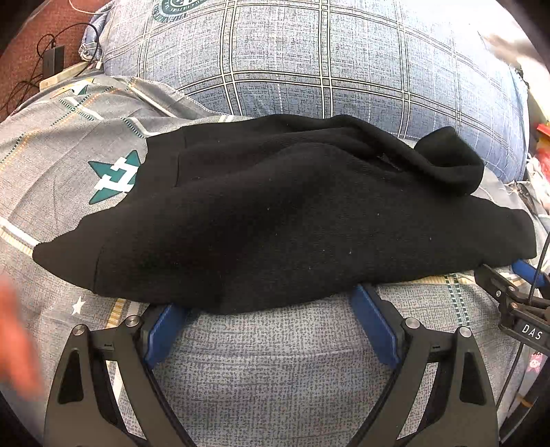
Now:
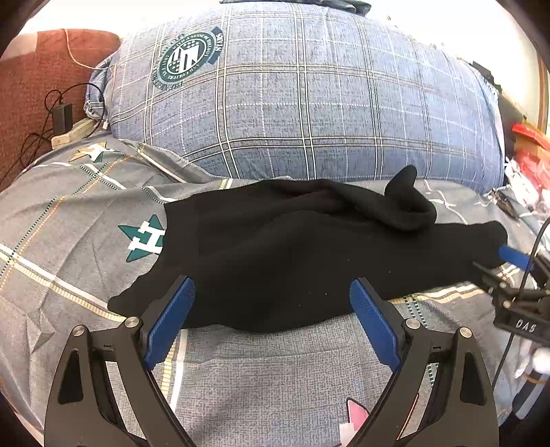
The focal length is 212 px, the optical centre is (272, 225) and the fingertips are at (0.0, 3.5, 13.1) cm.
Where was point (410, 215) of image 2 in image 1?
[455, 168]
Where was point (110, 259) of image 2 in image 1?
[71, 200]
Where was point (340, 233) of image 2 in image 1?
[368, 178]
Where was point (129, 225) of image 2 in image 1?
[101, 162]
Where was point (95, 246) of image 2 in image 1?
[56, 184]
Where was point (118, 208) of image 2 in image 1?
[92, 143]
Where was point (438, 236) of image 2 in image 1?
[474, 208]
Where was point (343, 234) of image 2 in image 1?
[372, 180]
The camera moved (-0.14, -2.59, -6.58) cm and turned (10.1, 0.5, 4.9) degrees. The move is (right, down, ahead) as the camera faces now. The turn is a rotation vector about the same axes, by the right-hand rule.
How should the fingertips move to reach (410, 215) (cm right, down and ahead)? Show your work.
Match in image 1: (455, 168)
Lens distortion: too large to triangulate
Depth by eye ≈ 22.1 cm
Right of the camera ≈ 17.0 cm
Down from the camera ≈ -1.2 cm
From the fingertips = (right, down, depth) − fingertips = (17.0, -1.2, 22.1) − (0.0, 3.5, 13.1) = (17.0, -4.7, 9.0) cm
Is that point where the fingertips would close? no
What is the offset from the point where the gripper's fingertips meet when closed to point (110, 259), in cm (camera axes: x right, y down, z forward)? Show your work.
Match in image 1: (71, 200)
Lens distortion: too large to triangulate
Depth by eye ≈ 20.1 cm
Right of the camera ≈ -19.7 cm
Down from the camera ≈ 4.2 cm
From the fingertips = (right, down, depth) − fingertips = (-19.7, 4.2, 20.1) − (0.0, 3.5, 13.1) = (-19.7, 0.7, 7.0) cm
Is that point where the fingertips would close? no
